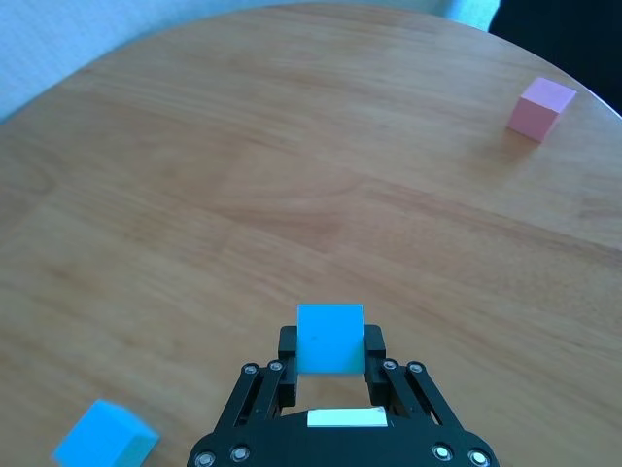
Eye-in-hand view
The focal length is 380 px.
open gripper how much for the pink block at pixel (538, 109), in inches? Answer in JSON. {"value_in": 1.2}
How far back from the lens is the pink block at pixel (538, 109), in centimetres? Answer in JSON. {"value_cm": 28.1}
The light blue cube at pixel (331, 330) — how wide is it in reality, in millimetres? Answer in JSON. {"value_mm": 29}
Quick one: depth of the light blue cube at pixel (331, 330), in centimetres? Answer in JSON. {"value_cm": 16.8}
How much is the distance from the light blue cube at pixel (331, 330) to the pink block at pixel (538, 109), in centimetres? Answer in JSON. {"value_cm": 24.0}
